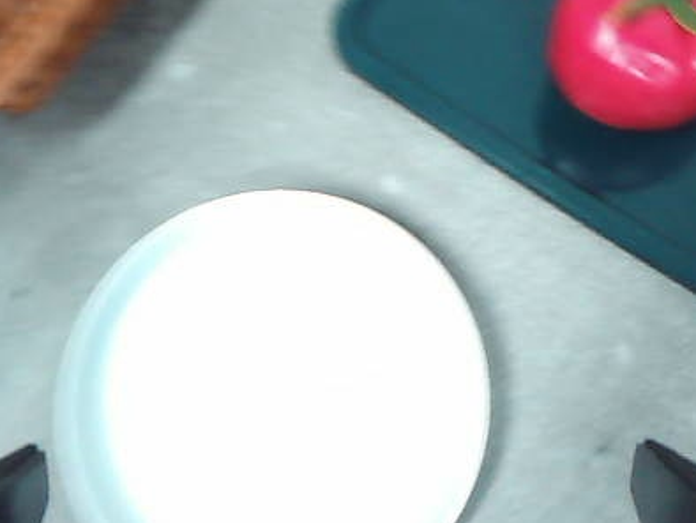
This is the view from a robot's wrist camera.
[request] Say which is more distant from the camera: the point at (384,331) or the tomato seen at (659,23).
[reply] The point at (384,331).
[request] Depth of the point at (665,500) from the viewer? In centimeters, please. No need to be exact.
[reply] 11 centimeters.
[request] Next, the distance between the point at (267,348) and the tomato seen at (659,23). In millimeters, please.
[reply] 205 millimeters.
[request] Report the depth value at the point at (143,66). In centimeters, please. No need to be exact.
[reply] 41 centimeters.
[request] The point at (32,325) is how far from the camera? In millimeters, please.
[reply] 383 millimeters.
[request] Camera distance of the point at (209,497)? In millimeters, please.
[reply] 345 millimeters.
